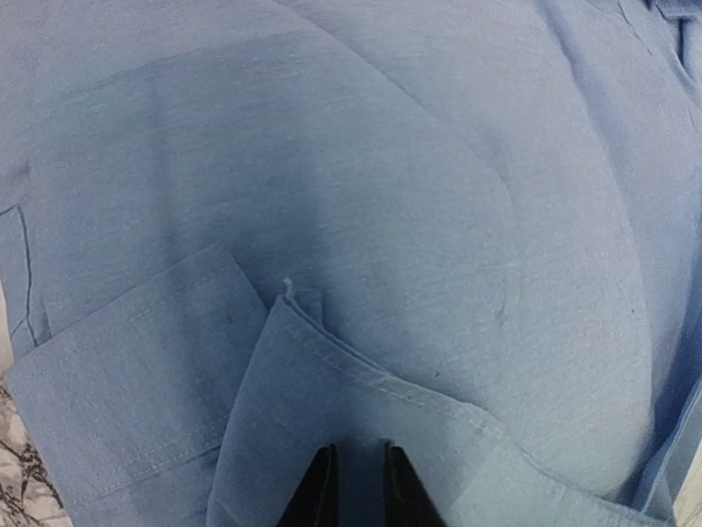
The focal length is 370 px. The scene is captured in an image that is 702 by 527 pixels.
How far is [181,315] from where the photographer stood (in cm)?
10.7

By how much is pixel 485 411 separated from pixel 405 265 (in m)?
0.062

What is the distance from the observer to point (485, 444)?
4.50 inches

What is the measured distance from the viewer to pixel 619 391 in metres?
0.136

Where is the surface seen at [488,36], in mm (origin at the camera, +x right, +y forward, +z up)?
(59, 138, 106)

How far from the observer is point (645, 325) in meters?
0.141

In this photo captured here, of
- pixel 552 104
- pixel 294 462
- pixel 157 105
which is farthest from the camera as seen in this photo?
pixel 552 104

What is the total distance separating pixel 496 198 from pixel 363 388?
85 millimetres

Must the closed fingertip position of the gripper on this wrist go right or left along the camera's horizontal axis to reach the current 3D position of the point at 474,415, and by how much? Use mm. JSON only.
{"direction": "right", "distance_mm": 39}

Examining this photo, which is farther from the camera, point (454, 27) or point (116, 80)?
point (454, 27)

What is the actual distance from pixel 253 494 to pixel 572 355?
131 millimetres

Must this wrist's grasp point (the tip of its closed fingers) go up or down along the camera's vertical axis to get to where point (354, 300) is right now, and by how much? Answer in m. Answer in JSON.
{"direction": "up", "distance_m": 0.043}

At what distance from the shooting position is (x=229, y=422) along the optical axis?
10.4cm

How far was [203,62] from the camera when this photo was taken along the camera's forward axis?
0.396ft

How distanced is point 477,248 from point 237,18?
13.4 centimetres

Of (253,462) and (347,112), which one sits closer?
(253,462)

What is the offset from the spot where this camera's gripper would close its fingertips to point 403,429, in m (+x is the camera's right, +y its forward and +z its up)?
(0.013, 0.012, 0.005)

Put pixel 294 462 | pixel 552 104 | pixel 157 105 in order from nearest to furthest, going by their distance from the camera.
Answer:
pixel 294 462, pixel 157 105, pixel 552 104

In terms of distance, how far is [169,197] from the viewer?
11.7 cm

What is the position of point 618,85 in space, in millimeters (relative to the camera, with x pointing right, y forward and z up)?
(140, 148, 100)

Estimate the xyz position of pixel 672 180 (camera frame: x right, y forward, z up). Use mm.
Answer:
(176, 150, 50)

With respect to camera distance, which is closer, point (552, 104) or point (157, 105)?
point (157, 105)

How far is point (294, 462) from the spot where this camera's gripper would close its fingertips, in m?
0.020

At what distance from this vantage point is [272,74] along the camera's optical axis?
124 millimetres

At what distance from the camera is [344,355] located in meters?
0.107

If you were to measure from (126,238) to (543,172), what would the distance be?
163 millimetres

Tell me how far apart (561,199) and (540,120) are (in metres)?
0.036
